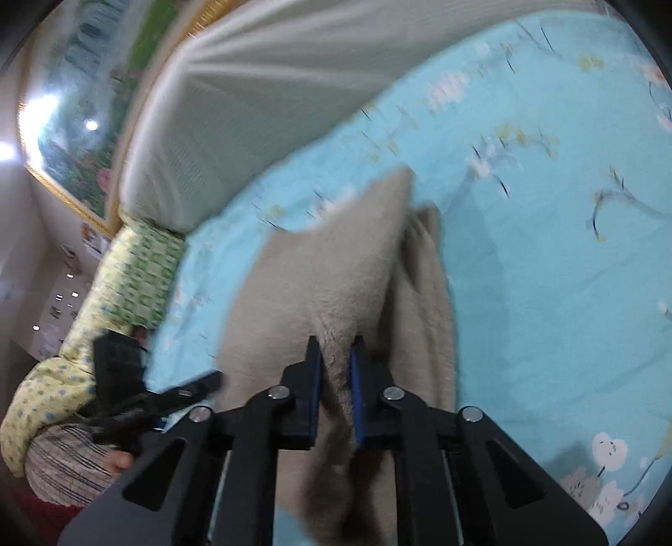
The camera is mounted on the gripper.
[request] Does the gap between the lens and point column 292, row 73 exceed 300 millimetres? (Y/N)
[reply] Y.
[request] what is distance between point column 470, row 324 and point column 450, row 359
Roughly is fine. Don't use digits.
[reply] Twenty-six millimetres.
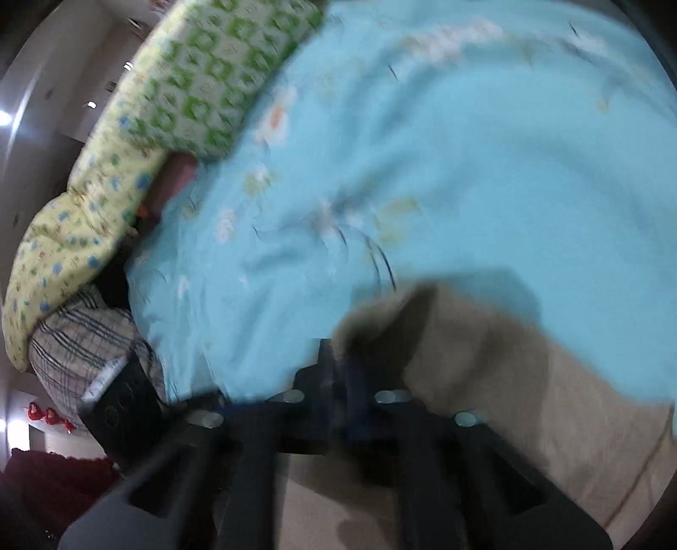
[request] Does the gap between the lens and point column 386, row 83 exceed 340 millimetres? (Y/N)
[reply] N.
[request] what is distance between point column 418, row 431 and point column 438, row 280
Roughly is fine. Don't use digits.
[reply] Seventy-eight millimetres.
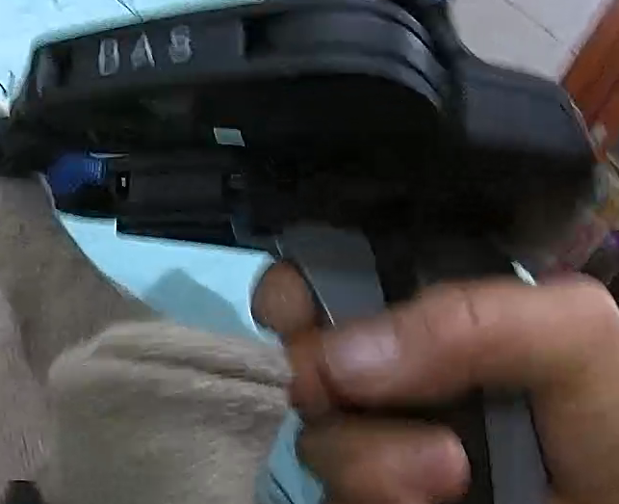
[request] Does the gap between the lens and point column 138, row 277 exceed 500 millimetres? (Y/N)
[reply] N.
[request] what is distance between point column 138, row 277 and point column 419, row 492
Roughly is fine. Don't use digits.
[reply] One hundred fifty-four millimetres.
